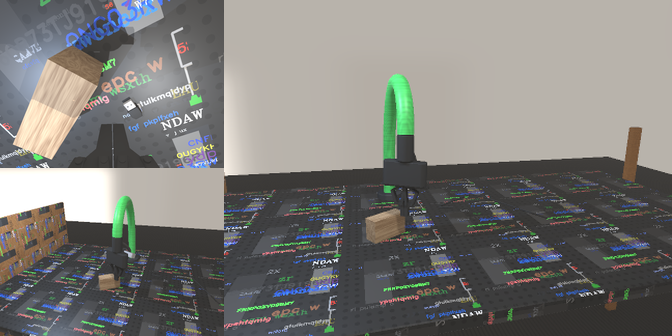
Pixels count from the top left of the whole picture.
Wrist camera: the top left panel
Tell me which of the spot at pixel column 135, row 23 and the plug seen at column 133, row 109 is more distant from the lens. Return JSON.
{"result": "plug seen at column 133, row 109"}
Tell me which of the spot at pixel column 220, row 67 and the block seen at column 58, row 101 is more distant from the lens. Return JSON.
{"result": "spot at pixel column 220, row 67"}
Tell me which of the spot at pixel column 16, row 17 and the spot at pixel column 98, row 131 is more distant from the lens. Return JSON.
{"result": "spot at pixel column 98, row 131"}
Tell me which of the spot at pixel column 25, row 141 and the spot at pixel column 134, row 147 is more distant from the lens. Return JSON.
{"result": "spot at pixel column 134, row 147"}
